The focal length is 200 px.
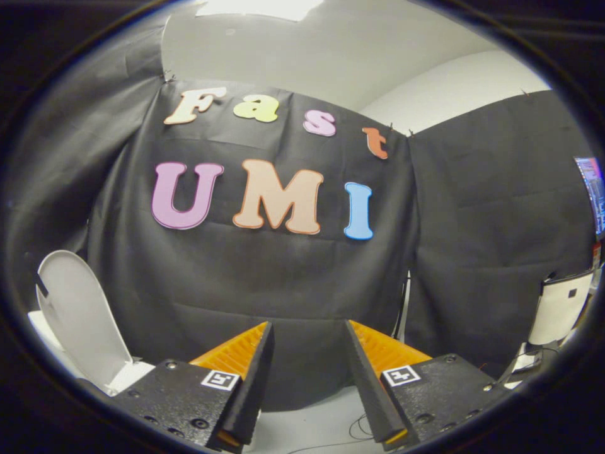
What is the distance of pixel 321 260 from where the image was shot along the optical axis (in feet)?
2.853

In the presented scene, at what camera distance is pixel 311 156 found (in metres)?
0.983

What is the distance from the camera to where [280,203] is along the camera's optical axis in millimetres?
862

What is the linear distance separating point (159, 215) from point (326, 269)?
795 mm

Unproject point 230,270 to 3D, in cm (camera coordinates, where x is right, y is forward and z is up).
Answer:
(-29.0, 76.0, -19.6)

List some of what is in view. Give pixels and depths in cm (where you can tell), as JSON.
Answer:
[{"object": "toilet lid", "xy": [82, 315]}, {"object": "black cloth wall", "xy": [256, 277], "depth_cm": 77.7}, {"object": "lit screen", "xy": [596, 192]}, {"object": "grey-white ceiling", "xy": [312, 57]}, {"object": "thin dark wire", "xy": [358, 430]}]

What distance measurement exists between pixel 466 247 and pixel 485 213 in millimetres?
215

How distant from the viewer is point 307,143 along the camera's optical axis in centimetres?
100.7

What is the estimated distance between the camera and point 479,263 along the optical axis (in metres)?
0.628

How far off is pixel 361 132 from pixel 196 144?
1.011 metres

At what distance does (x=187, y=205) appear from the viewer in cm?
77.1

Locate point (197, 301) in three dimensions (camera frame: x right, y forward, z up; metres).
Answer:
(-0.429, 0.690, -0.339)

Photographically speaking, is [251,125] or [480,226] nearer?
[480,226]

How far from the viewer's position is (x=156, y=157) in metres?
0.748

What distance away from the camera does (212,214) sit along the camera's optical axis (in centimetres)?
78.7

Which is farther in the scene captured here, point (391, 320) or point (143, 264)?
point (391, 320)

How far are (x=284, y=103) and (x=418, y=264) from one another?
4.569 feet
